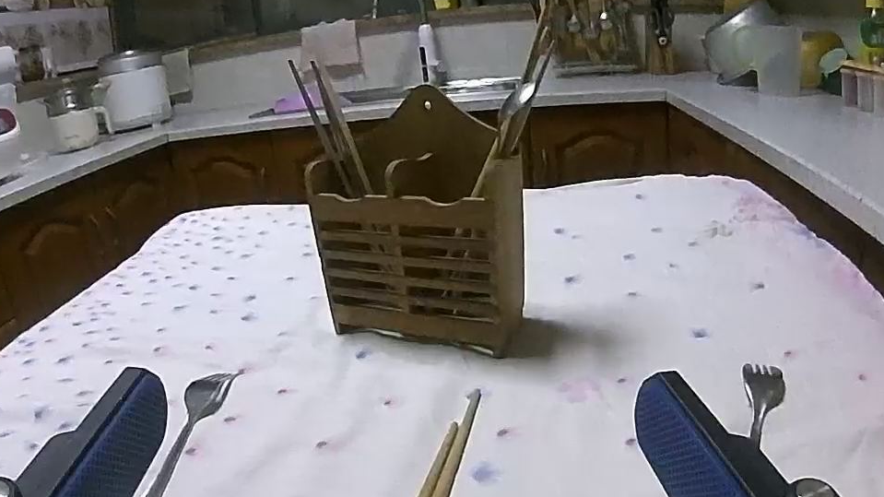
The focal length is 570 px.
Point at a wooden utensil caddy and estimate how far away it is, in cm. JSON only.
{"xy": [423, 260], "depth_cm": 39.3}
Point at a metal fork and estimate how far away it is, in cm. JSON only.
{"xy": [761, 381], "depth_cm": 29.3}
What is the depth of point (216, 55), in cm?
210.2
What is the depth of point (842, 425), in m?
0.234
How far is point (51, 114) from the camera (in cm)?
151.6
